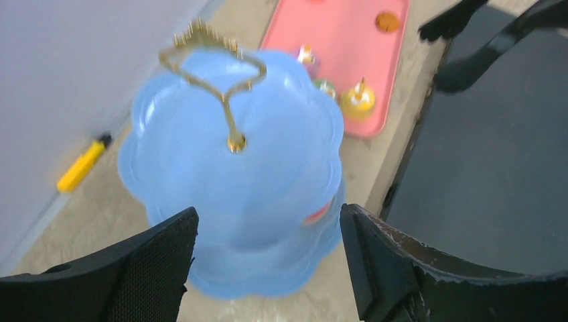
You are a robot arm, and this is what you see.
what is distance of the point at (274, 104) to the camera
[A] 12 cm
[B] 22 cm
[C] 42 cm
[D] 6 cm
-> B
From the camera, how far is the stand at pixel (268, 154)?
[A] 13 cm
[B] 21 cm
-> B
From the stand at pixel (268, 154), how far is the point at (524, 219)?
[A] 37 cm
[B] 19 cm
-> A
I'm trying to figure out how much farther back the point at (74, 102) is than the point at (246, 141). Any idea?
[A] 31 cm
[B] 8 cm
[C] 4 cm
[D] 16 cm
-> D
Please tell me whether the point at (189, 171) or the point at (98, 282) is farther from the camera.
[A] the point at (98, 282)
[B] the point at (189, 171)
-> B
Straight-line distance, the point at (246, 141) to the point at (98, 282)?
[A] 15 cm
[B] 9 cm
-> A
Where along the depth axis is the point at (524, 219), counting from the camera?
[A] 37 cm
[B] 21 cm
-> A
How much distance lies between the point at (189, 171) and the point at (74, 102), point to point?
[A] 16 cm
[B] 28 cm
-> B
